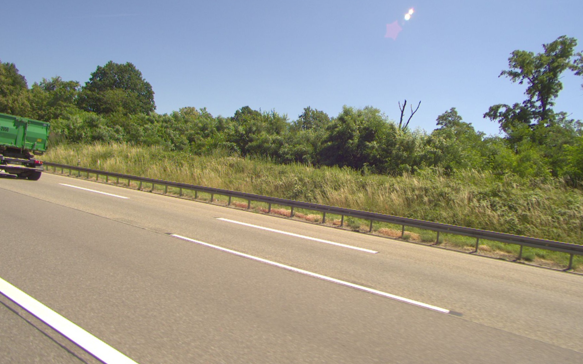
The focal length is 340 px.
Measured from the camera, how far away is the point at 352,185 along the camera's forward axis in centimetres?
1813

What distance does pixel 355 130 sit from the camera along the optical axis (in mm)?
26458

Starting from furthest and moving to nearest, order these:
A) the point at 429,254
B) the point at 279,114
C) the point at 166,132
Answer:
the point at 166,132 → the point at 279,114 → the point at 429,254

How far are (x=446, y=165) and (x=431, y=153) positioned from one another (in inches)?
58.3

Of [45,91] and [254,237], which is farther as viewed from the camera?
[45,91]

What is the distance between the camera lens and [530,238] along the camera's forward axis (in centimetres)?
1091

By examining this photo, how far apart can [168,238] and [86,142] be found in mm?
37826

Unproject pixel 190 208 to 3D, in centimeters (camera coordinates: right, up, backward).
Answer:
(-449, -112, -1517)

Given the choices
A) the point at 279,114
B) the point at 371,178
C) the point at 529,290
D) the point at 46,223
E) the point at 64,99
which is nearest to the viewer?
the point at 529,290

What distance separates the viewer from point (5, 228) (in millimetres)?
6672

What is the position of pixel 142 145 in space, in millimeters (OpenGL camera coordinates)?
(-15717, 3663, -36371)

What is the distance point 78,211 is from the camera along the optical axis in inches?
393

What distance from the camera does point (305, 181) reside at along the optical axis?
19.6 meters

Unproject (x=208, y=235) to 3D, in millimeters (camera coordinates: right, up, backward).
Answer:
(-2129, -1316, -8734)

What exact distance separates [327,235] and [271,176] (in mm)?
10478

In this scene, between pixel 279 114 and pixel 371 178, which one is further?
pixel 279 114

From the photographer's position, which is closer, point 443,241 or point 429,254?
point 429,254

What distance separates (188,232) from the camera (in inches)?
345

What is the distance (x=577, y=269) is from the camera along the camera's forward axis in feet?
34.3

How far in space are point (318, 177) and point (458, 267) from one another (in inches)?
462

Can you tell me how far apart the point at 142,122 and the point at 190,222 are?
3800 centimetres

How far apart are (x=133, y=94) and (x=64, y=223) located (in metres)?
64.9

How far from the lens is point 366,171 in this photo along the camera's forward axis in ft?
75.2
